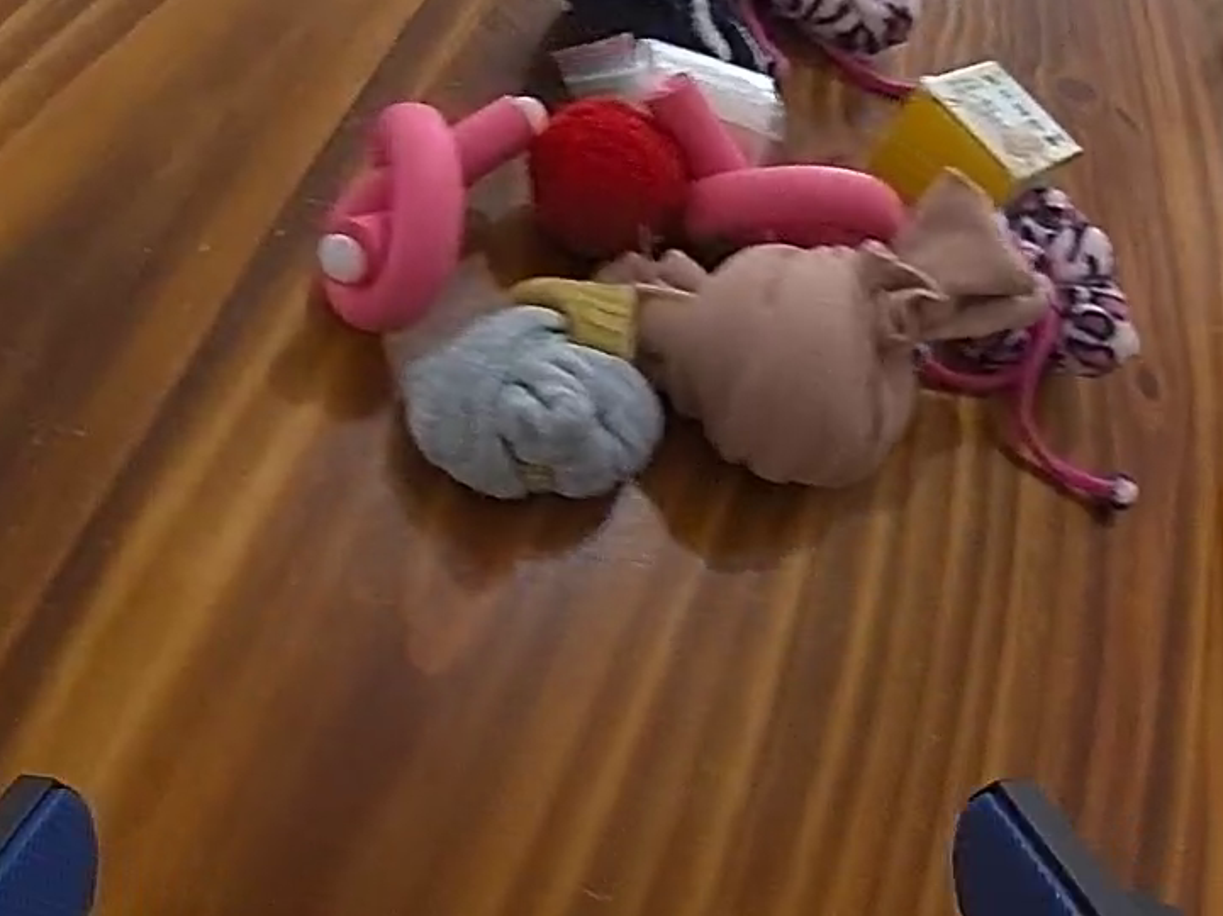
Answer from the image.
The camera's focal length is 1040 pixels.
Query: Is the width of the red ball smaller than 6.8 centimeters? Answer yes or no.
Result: yes
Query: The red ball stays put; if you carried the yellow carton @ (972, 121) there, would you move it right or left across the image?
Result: left
